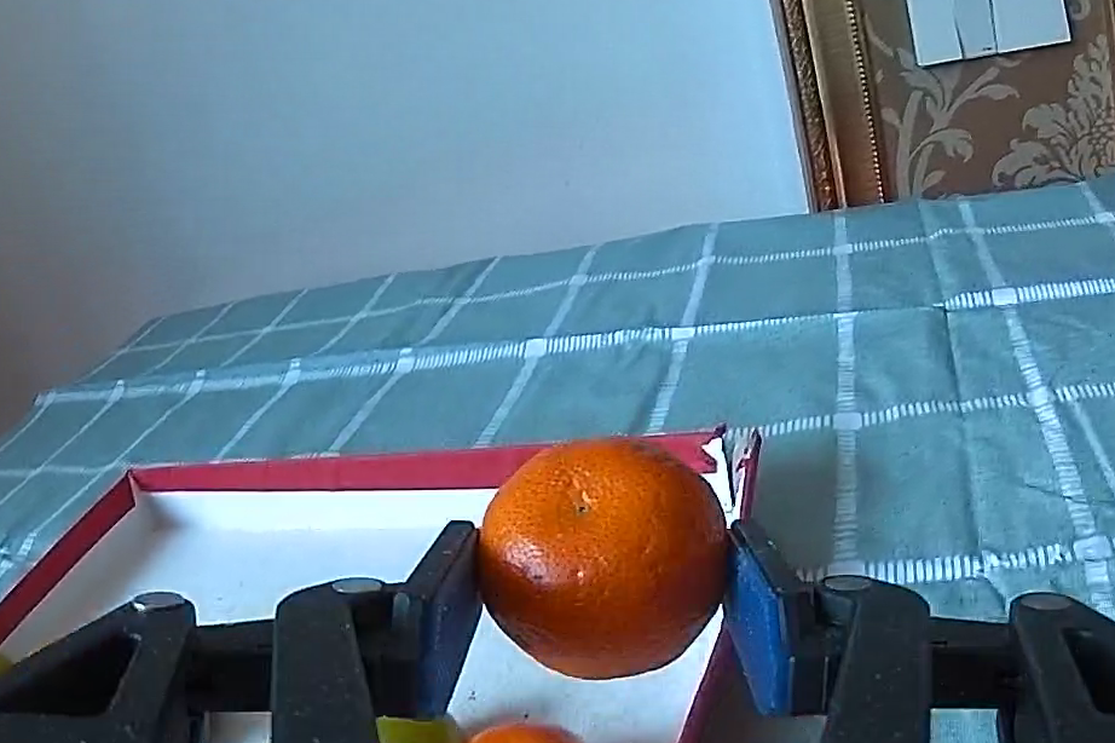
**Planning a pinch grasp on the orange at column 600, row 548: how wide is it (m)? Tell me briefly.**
Maybe 0.035 meters.

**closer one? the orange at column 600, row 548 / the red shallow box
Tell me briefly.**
The orange, it seems.

